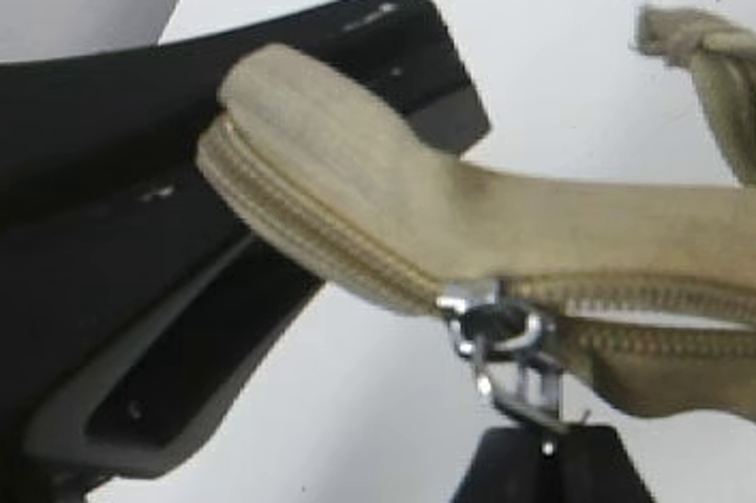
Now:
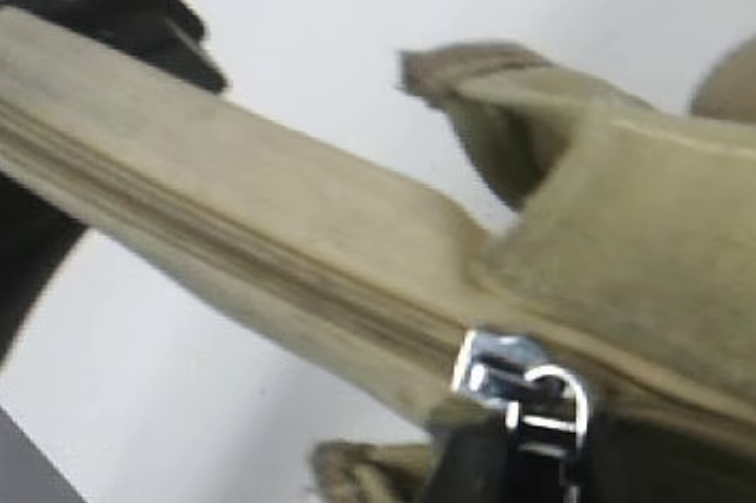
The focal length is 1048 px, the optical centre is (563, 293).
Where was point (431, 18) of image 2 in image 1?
[530, 112]
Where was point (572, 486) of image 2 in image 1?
moved
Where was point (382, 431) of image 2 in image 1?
out of view
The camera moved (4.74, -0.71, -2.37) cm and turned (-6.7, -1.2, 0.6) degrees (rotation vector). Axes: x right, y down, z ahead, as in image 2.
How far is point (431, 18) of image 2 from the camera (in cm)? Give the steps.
Same point in image 1: (530, 112)
Lens distortion: small
With the camera's turn undone = (530, 112) rotated by (6.7, 1.2, -0.6) degrees = (549, -17)
Shift in x = 549 - 431 = 118 px
Pixels from centre = 549 - 563 = -14 px
Depth = (focal length · move right - pixels from centre · move ahead) / shift = (1048 · 4.74 - (-14) · (-2.37)) / 118 = (4967.52 - 33.18) / 118 = 4934.34 / 118 = 41.8 cm
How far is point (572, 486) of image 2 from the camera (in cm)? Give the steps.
Same point in image 1: it moved, so can't triangulate
Depth ≈ 11.2 cm
